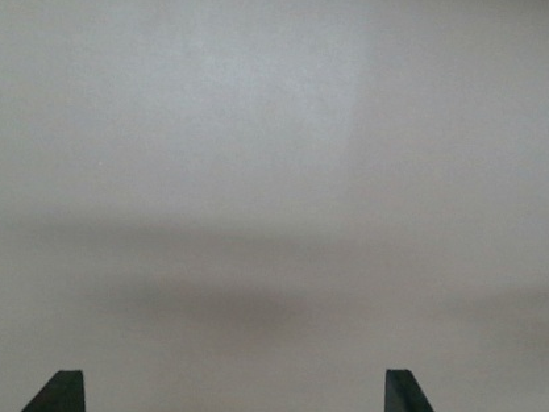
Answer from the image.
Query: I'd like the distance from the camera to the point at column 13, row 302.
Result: approx. 56.6 cm
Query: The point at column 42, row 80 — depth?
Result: approx. 53.1 cm
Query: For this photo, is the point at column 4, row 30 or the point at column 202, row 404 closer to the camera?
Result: the point at column 4, row 30
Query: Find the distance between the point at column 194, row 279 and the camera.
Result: approx. 58.1 cm
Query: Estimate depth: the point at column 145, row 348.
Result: approx. 58.9 cm
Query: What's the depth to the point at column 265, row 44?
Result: approx. 54.5 cm
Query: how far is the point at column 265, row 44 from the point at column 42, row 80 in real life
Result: approx. 24.0 cm
